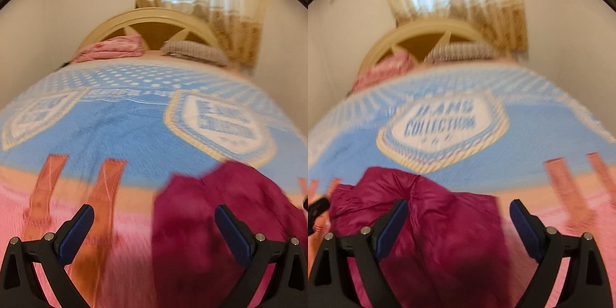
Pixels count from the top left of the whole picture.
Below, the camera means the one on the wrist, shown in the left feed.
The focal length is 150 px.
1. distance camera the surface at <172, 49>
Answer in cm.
about 102.3 cm
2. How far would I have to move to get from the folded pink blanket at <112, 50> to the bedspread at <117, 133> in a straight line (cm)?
about 107.0 cm
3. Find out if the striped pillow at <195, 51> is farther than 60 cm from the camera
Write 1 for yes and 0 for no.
1
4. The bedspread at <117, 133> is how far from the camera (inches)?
about 11.3 in
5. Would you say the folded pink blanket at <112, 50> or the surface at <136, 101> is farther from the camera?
the folded pink blanket at <112, 50>
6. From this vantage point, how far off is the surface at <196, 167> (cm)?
about 24.0 cm
